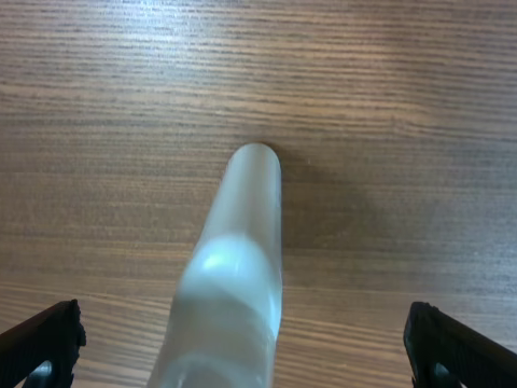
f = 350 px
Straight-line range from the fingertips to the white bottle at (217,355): 2 centimeters.
